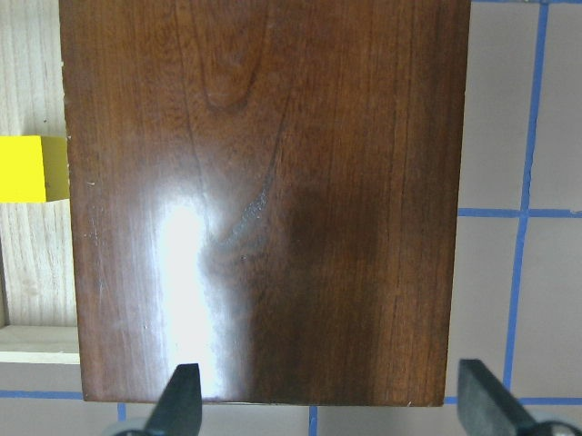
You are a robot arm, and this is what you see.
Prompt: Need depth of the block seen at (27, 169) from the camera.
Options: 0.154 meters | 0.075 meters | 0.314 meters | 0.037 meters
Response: 0.314 meters

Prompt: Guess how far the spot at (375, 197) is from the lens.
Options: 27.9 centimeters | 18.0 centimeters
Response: 27.9 centimeters

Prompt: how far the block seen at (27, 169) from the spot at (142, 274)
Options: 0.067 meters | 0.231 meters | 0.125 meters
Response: 0.125 meters

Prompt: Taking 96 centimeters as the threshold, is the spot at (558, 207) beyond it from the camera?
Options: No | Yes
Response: No

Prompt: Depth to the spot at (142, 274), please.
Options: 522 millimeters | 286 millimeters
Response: 286 millimeters

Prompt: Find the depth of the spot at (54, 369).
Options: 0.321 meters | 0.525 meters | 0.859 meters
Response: 0.525 meters

